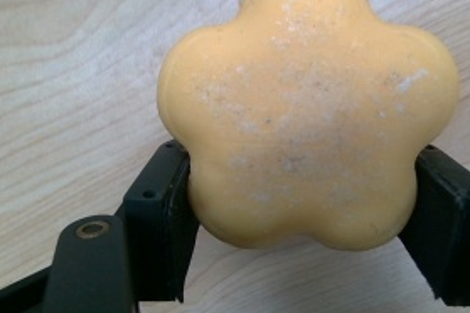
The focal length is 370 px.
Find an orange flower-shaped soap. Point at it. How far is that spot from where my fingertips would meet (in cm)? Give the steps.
Where the fingertips would meet: pixel (289, 182), depth ≈ 11.4 cm
Orange flower-shaped soap: pixel (309, 90), depth ≈ 7.5 cm
Ahead = object depth - fingertip depth = 7.5 - 11.4 = -3.9 cm
Right of the fingertips ≈ 0.1 cm
Down from the fingertips ≈ -2.1 cm
Straight-line distance = √(ahead² + right² + down²) = √((-3.9)² + 0.1² + (-2.1)²) = 4.4 cm
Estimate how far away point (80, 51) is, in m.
0.133
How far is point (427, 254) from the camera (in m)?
0.082
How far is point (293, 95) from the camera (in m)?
0.075
